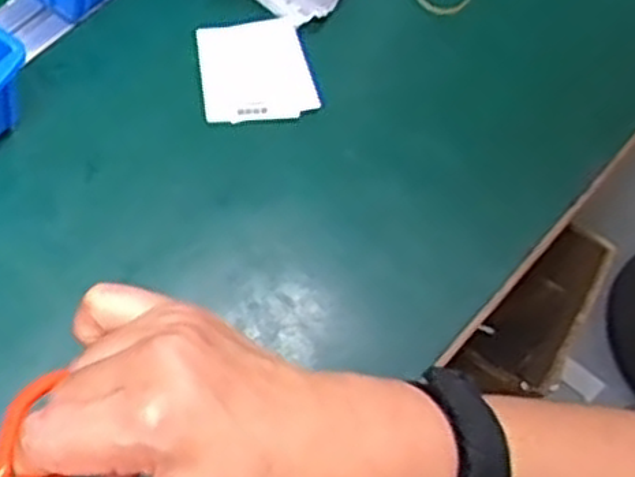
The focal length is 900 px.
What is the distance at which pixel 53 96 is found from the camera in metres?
0.517

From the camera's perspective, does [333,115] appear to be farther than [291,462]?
Yes

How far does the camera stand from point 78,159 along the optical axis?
50.6cm

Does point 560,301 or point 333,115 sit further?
point 560,301

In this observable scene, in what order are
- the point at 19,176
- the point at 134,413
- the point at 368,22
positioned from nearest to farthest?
the point at 134,413, the point at 19,176, the point at 368,22

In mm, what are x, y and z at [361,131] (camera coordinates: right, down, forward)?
(24, -66, 584)

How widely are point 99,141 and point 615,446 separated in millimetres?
308

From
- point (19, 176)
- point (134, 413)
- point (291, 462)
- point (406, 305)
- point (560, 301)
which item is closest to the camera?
point (134, 413)

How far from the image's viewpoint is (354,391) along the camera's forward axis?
33.4cm

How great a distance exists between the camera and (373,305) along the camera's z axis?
20.93 inches

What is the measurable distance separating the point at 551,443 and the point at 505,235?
0.742 ft

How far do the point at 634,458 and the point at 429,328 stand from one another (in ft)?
0.543

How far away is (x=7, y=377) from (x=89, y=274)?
74 mm

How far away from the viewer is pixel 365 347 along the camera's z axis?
0.510 metres

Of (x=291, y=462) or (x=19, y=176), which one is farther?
(x=19, y=176)

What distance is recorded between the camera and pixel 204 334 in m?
0.310

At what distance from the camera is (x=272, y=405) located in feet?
1.017

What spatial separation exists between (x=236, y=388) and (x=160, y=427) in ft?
0.117

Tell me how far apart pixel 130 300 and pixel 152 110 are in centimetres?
23.2

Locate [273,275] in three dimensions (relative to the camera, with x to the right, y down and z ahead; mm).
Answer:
(-25, 21, 507)

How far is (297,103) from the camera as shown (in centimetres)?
55.8

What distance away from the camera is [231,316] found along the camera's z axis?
1.613 ft

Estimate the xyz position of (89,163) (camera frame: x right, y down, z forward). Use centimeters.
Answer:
(-13.1, -4.4, 50.7)
